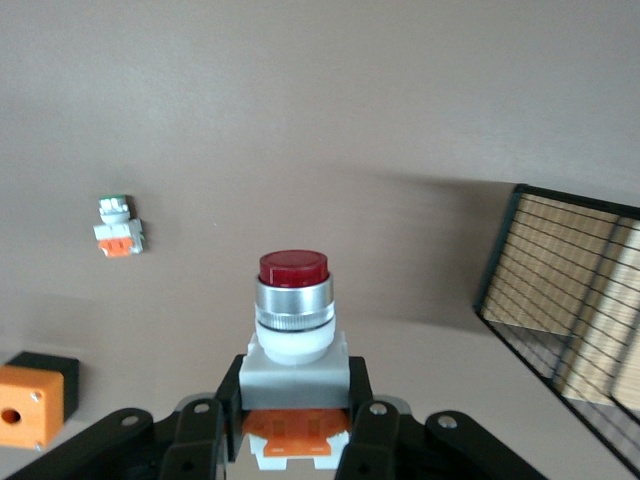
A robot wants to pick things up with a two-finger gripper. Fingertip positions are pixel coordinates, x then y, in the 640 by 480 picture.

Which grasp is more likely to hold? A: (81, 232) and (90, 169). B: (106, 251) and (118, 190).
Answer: B

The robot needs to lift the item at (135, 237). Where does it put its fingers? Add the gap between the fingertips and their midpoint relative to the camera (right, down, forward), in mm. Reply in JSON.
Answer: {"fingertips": [[94, 236], [148, 218]], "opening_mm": 65, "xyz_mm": [-221, -18, 421]}

